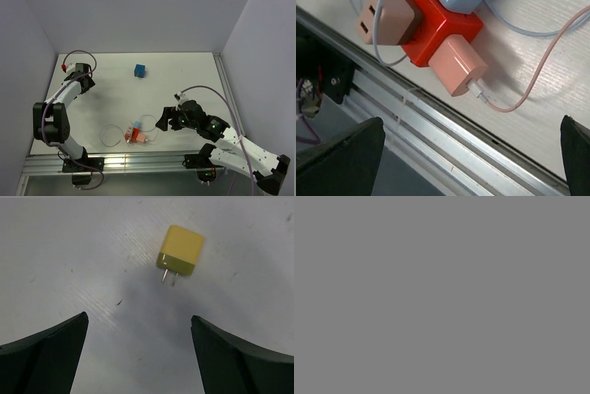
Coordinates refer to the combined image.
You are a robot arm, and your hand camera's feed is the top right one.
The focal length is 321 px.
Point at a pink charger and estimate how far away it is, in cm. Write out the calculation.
Position in the image: (457, 65)
Edge pixels: (440, 45), (470, 81)
Span in the image = √((470 − 440)² + (81 − 45)²) = 47 px
Actual span ≈ 4.3 cm
Depth = focal length × actual span ÷ span in the image = 321 × 4.3 ÷ 47 = 29.4 cm
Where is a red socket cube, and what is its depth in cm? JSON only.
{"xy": [436, 23], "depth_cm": 28.4}
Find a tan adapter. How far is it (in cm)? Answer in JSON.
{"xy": [387, 21], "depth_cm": 26.6}
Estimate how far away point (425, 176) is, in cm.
39.1
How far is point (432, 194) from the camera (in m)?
0.389
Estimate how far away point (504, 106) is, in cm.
32.4
